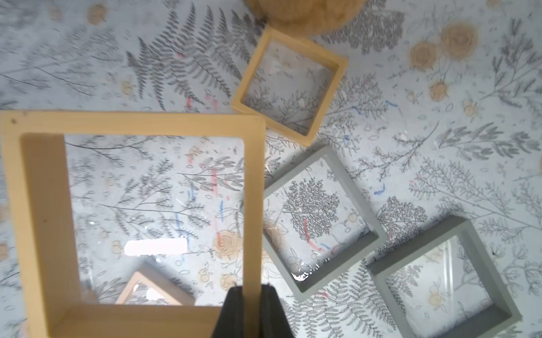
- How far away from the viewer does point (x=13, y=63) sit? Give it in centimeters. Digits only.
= 22.9
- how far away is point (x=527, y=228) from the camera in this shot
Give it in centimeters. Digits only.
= 28.1
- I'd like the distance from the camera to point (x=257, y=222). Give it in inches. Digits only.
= 3.5
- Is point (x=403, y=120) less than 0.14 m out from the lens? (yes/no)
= no
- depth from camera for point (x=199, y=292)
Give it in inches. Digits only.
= 10.1
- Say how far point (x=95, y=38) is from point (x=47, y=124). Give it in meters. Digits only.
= 0.228
